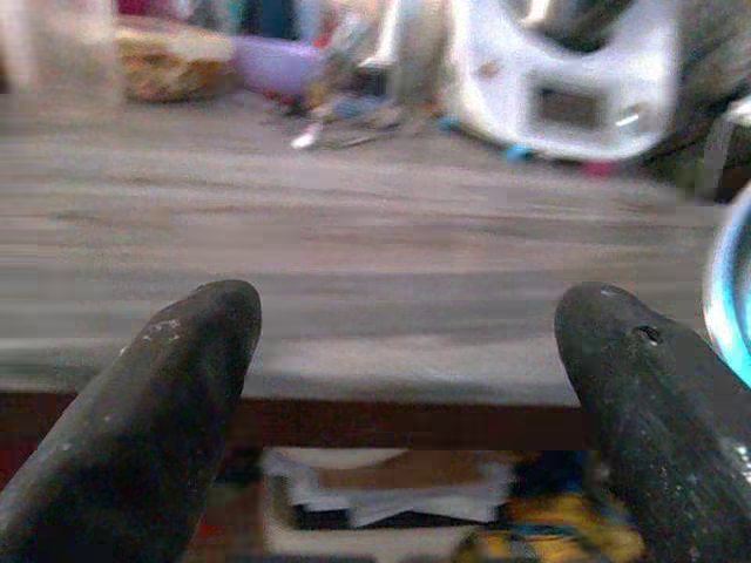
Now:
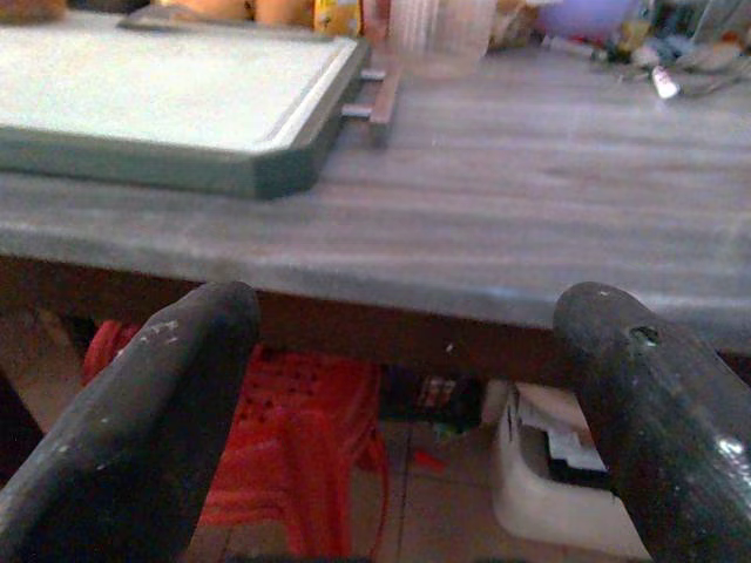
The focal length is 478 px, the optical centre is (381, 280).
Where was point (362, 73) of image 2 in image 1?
out of view
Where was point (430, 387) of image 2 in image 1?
hidden
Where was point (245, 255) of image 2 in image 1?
out of view
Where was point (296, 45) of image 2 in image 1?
out of view
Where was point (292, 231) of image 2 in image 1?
out of view
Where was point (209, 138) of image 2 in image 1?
out of view
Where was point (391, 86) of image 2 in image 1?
out of view
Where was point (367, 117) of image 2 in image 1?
out of view
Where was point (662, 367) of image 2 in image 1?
on the gripper
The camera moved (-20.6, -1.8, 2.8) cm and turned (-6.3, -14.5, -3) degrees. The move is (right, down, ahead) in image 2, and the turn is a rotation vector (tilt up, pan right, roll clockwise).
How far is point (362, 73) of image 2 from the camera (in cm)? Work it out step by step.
Same point in image 1: out of view, so can't triangulate
Estimated depth ≈ 36.3 cm
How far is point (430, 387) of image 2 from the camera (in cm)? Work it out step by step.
Same point in image 1: hidden, so can't triangulate
Estimated depth ≈ 93.5 cm
